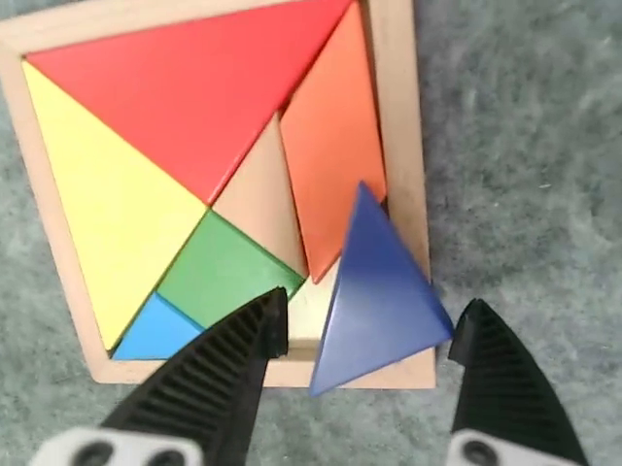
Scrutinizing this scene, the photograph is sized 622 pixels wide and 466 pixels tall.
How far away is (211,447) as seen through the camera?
7.7 centimetres

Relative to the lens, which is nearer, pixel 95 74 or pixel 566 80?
pixel 566 80

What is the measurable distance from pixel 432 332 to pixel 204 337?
5.6 cm

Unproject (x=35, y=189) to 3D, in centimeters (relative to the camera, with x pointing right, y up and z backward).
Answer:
(-9.7, 1.5, -14.9)

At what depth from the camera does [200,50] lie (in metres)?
0.122

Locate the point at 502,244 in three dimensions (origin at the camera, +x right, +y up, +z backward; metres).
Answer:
(0.051, -0.003, -0.124)

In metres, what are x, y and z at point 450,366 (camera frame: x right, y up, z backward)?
(0.041, -0.042, -0.139)

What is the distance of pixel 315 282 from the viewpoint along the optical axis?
13.1 cm

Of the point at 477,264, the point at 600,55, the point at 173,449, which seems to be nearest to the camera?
the point at 173,449

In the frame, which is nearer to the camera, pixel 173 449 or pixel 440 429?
pixel 173 449

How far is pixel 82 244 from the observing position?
0.150 meters

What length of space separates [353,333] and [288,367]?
38 millimetres

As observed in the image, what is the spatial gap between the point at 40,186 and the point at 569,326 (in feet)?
0.567

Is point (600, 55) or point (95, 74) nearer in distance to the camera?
point (600, 55)

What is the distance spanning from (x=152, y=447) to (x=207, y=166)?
0.080m

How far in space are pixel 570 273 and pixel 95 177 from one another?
0.146 meters

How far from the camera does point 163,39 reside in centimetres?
12.4

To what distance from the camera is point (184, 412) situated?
84 millimetres

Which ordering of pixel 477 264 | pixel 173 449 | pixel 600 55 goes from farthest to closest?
pixel 477 264
pixel 600 55
pixel 173 449

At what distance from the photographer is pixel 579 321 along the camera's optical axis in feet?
0.412

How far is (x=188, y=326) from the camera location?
0.484 ft

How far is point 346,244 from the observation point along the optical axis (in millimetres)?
116

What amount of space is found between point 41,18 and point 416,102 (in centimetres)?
11.7
